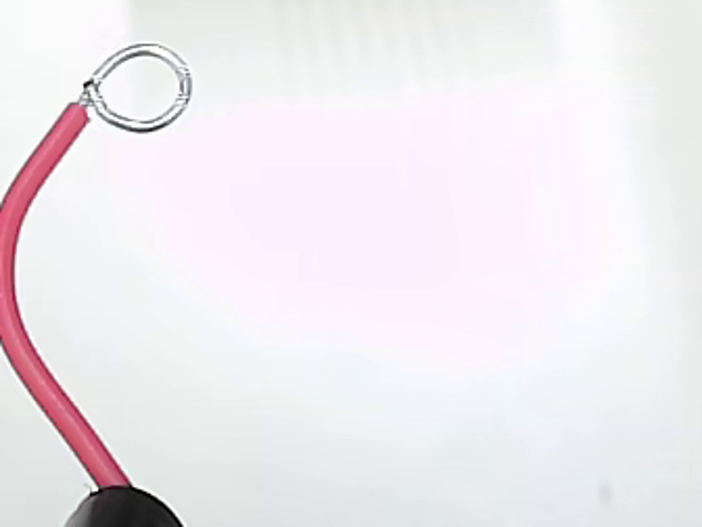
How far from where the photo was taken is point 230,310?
272mm

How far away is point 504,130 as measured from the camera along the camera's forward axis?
0.29 meters

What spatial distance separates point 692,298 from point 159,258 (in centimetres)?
10.4

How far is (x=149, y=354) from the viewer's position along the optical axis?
26.7cm

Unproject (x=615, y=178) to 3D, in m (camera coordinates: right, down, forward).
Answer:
(0.053, -0.017, 0.286)

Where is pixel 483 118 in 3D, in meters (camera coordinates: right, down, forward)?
(0.027, -0.029, 0.291)

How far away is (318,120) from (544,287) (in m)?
0.06

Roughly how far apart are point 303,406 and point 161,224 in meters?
0.05

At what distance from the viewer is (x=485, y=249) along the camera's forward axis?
0.28 meters

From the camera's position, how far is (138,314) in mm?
270

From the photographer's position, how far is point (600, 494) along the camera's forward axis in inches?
10.22

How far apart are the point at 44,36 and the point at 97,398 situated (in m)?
0.08

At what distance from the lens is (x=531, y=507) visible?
25.8 cm

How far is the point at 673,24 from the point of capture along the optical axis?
11.92 inches

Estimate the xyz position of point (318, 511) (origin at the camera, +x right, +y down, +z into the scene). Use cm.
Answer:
(-0.6, 4.5, 25.6)

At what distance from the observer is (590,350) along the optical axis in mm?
271

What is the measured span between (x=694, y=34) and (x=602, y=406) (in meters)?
0.09

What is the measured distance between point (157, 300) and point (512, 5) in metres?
0.10
